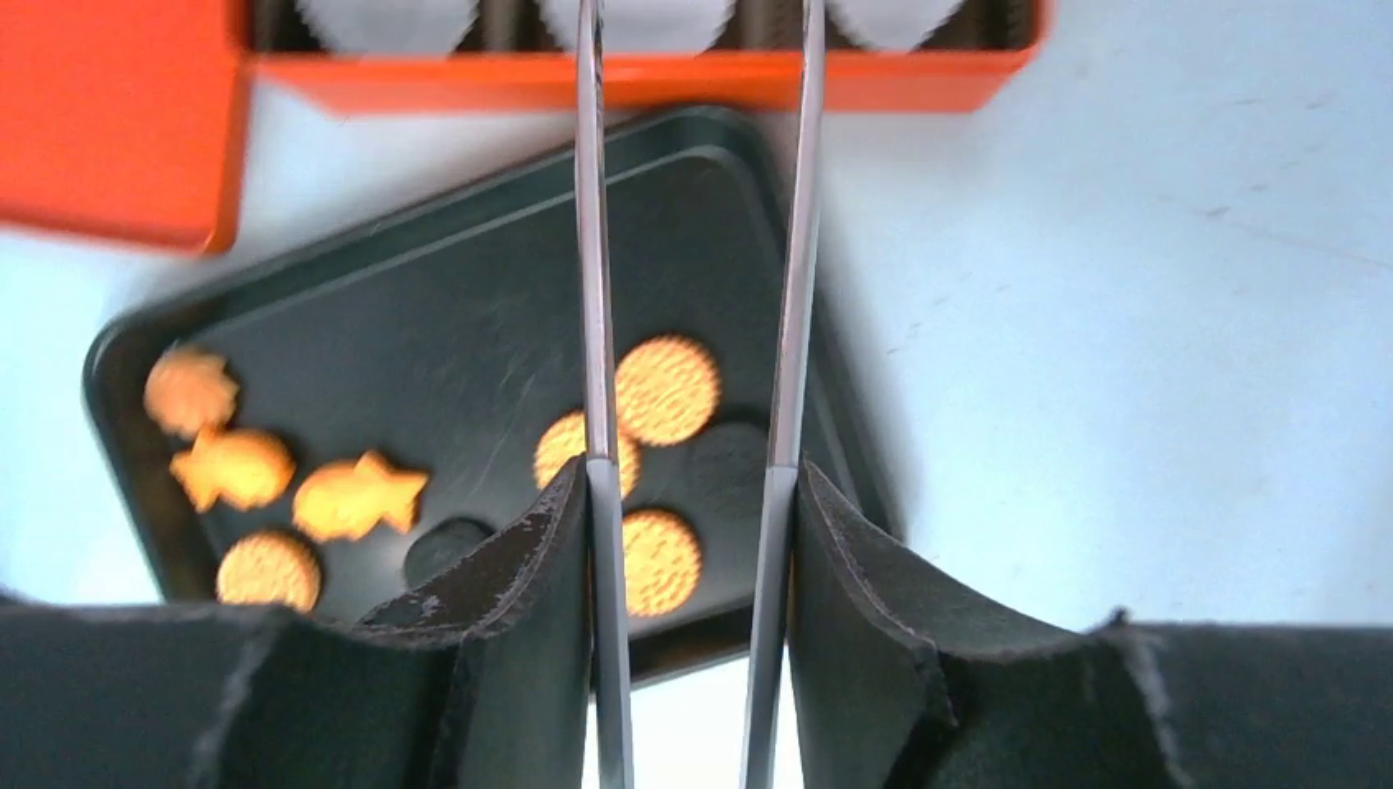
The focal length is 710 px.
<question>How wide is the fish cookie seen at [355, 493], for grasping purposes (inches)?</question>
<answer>1.5 inches</answer>
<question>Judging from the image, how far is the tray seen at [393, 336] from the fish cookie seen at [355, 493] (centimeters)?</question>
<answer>7.7 centimeters</answer>
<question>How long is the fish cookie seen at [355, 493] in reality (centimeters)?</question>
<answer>5.8 centimeters</answer>
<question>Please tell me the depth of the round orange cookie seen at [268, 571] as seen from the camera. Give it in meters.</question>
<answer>0.342 meters</answer>
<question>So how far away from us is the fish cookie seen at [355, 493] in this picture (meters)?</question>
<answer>0.333 meters</answer>
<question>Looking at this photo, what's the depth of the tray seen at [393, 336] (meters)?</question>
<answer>0.340 meters</answer>
